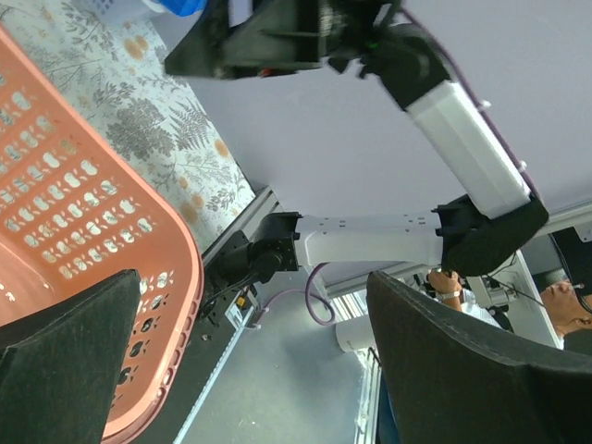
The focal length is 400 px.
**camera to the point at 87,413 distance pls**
9.9 cm

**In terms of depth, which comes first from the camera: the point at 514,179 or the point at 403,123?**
the point at 514,179

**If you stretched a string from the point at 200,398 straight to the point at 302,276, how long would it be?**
42.1 cm

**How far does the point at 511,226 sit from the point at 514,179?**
5.6 cm

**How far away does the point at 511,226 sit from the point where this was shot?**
48.8 cm

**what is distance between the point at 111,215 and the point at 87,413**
26.2 cm

